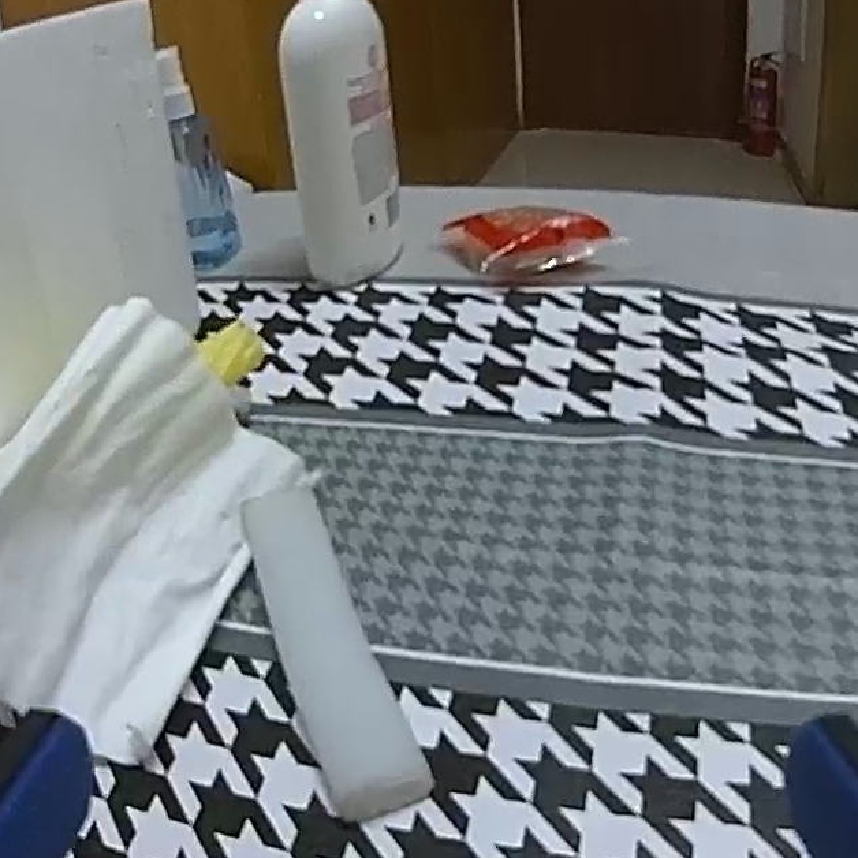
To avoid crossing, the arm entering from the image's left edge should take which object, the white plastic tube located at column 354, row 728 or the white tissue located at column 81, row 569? the white tissue
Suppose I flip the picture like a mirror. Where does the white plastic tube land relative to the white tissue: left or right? left
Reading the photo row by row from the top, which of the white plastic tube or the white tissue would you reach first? the white tissue
